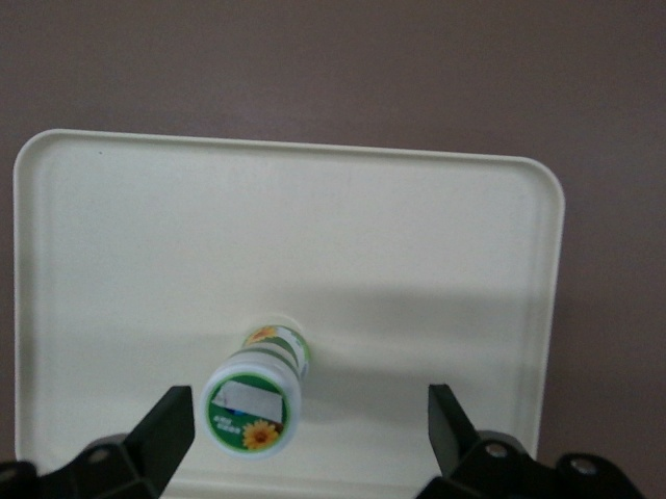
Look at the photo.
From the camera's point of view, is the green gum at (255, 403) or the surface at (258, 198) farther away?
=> surface at (258, 198)
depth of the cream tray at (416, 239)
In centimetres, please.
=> 28.6
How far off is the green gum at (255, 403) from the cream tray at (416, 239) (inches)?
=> 6.1
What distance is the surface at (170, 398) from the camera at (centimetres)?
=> 12.7
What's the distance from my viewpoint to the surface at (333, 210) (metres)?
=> 0.285
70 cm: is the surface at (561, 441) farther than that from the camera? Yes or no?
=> no
